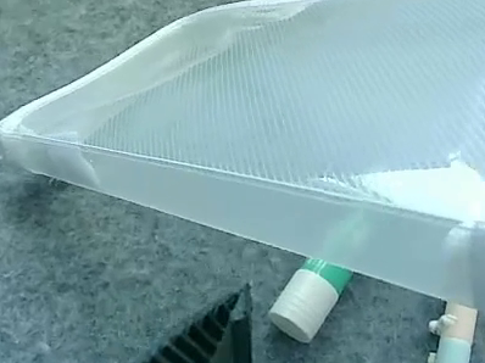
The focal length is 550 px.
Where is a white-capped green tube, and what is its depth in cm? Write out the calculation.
Location: (310, 300)
Opposite edges: (288, 283), (331, 311)
Size in pixels = sqrt((331 - 288)^2 + (311 - 283)^2) = 51 px
True size ≈ 2.0 cm
Distance = focal length * true size / size in pixels = 550 * 2.0 / 51 = 21.6 cm
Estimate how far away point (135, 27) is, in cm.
29.7
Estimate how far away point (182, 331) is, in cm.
11.2
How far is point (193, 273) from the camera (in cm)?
23.3
